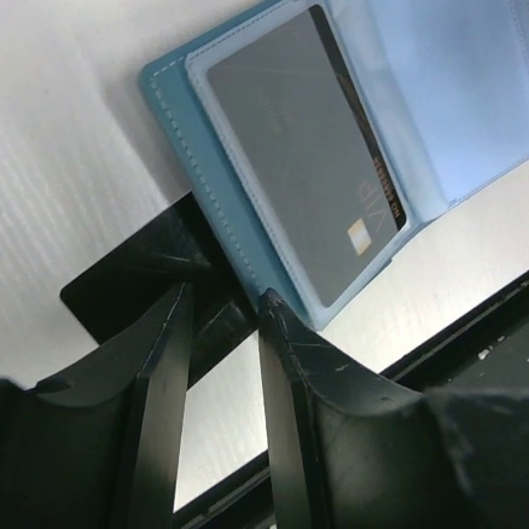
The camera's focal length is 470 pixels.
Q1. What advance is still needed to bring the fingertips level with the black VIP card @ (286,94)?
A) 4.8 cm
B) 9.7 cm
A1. A)

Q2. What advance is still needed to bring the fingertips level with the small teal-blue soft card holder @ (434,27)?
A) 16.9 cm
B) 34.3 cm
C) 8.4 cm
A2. C)

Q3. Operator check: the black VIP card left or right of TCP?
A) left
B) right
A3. B)

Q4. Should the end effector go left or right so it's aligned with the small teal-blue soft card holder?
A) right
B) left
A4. A)

